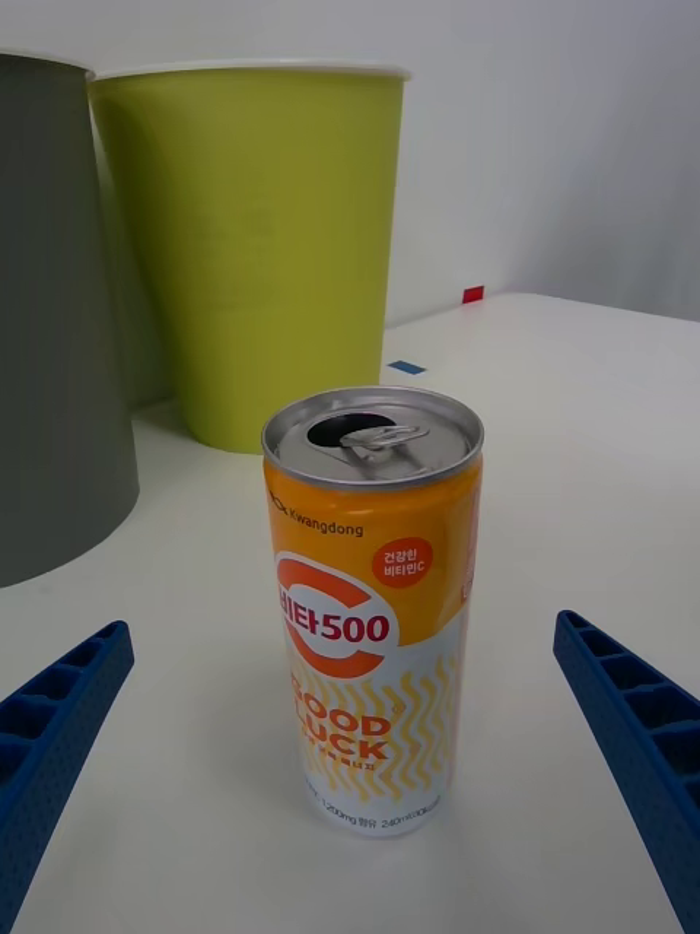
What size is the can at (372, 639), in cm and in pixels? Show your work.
Actual size ≈ 13.6 cm
Edge pixels: (372, 388), (372, 834)
Apparent size = 834 − 388 = 446 px
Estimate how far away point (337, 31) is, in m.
0.49
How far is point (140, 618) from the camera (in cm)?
27.4
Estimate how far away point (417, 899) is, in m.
0.16
